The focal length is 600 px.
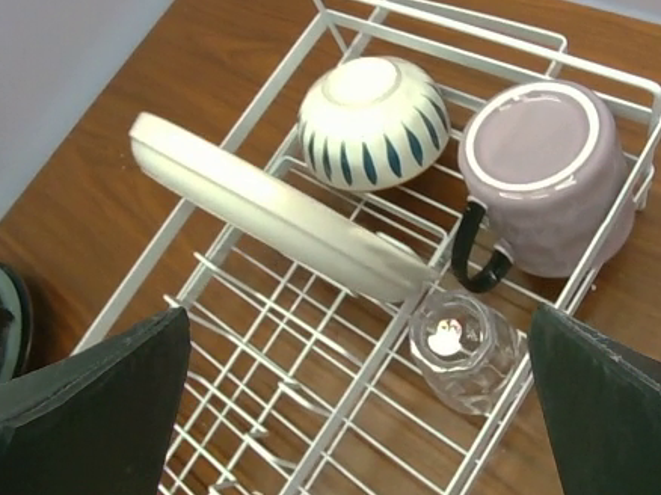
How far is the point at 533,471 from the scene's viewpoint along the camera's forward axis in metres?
0.369

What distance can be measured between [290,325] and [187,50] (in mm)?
365

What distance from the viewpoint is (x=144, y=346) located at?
12.1 cm

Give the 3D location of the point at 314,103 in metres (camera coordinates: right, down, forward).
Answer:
(-0.011, -0.101, 0.417)

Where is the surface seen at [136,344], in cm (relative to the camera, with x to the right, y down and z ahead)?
(-3.8, 1.9, 11.8)

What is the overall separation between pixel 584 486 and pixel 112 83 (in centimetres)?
70.7

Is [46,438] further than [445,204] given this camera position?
No

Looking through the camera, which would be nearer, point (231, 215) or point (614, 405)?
point (614, 405)

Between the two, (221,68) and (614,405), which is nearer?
(614,405)

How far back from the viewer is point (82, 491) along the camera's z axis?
9.5 cm

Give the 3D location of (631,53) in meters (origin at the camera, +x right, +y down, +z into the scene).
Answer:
(0.238, -0.153, 0.454)

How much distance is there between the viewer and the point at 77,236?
62.4cm

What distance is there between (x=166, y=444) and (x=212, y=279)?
40.1 cm

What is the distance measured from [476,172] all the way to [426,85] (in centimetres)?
11.3

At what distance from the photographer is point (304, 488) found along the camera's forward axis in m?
0.413

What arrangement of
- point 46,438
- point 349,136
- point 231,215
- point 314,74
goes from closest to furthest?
point 46,438 < point 231,215 < point 349,136 < point 314,74

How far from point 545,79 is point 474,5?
0.227m

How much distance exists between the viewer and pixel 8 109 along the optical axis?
26.49 inches

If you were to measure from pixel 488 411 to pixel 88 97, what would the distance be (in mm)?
590

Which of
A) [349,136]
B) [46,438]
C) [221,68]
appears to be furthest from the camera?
[221,68]

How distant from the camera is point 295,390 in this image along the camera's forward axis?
1.484 ft

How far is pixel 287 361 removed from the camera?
1.531 feet

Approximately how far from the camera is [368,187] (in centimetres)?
41.3
